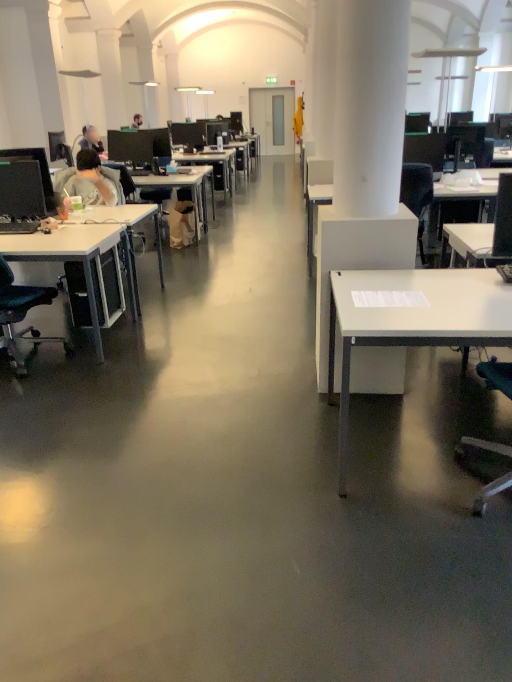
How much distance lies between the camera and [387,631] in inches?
67.0

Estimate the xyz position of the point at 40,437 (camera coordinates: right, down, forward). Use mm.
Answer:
(-1068, 514, 2803)

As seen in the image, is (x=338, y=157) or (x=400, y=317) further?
(x=338, y=157)

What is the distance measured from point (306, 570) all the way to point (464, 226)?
7.73ft

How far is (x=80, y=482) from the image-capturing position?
2.44m

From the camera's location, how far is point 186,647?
1.67 meters

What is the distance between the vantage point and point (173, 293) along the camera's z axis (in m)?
4.99

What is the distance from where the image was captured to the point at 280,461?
2559 mm

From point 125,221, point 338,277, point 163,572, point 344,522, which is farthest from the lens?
point 125,221

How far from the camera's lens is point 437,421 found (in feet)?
9.25

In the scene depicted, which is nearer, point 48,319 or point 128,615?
point 128,615

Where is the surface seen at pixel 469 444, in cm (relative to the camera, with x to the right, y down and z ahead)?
(96, 50, 254)

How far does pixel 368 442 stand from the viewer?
2.67 meters

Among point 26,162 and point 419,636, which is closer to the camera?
point 419,636

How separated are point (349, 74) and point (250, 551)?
214cm

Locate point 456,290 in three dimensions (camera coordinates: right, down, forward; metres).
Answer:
(0.87, -0.19, 2.44)

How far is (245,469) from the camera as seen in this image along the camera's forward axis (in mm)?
2504

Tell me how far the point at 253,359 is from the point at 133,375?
756mm

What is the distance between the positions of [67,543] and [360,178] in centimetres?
210

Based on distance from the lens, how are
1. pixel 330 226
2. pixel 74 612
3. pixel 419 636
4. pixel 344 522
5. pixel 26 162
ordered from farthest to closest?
pixel 26 162 → pixel 330 226 → pixel 344 522 → pixel 74 612 → pixel 419 636

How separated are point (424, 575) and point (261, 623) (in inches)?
22.7

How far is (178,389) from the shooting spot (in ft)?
10.7

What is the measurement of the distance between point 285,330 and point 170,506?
6.58 ft
